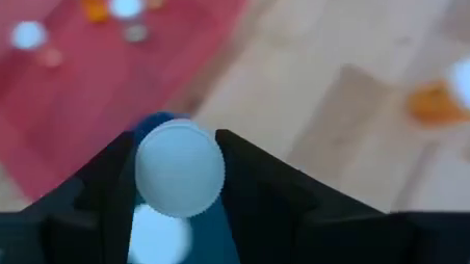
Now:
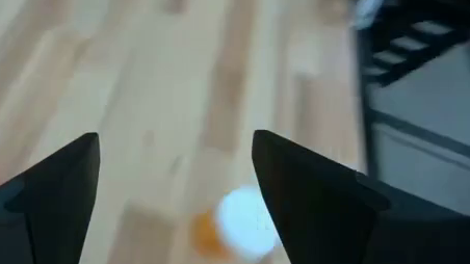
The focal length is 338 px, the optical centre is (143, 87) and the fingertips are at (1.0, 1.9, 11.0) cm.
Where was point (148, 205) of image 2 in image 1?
[368, 69]
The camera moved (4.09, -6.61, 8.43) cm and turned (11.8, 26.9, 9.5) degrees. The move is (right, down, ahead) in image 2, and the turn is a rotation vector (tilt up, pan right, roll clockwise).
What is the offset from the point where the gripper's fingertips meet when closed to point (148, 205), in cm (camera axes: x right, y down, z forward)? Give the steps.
Match in image 1: (368, 69)
Lens distortion: small
Corrected for the turn = (368, 69) rotated by (-11.8, -26.9, -9.5) degrees = (184, 118)
Parallax in y = 118 - 205 = -87 px
Pixels from centre = 118 - 87 = 31 px
Depth = (focal length × move down - pixels from centre × move ahead) / parallax = (338 × (-6.61) - 31 × 8.43) / (-87) = (-2234.18 - 261.33) / (-87) = -2495.51 / (-87) = 28.7 cm
Right of the camera = (x - centre x) × depth / focal length = (148 - 143) × 28.7 / 338 = 0.4 cm
Down from the camera = (y - centre y) × depth / focal length = (205 - 87) × 28.7 / 338 = 10.0 cm
Offset = (right, down, depth) - fingertips = (0.4, 10.0, 28.7) - (1.0, 1.9, 11.0) = (-0.6, 8.1, 17.7) cm
Between the fingers? no
